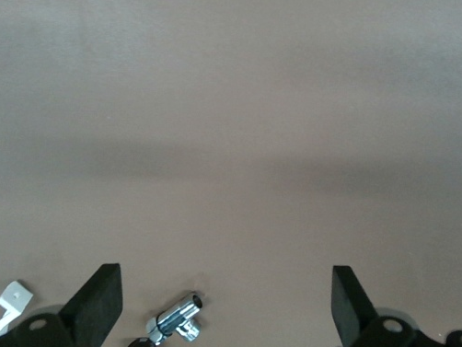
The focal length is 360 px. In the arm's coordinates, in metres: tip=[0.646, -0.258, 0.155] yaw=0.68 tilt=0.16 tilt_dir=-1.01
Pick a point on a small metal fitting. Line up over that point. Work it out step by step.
Small metal fitting: at (177, 317)
Where the gripper would land: (240, 175)
Offset right in the image ≈ -0.064 m
Offset up in the image ≈ -0.141 m
Image right, in the arm's axes = (cos(yaw), sin(yaw)) = (cos(0.68), sin(0.68)) = (0.778, 0.629)
Image up, in the arm's axes = (-sin(yaw), cos(yaw)) = (-0.629, 0.778)
Move = offset right × image right + offset up × image up = -0.064 × (0.778, 0.629) + (-0.141) × (-0.629, 0.778) = (0.039, -0.150) m
New position = tip + move = (0.646, -0.258) + (0.039, -0.150) = (0.685, -0.408) m
Length of the move = √(0.039² + (-0.150)²) = 0.155 m
Lined up before the move (within 0.02 m)? 0.155 ≥ 0.02, so no
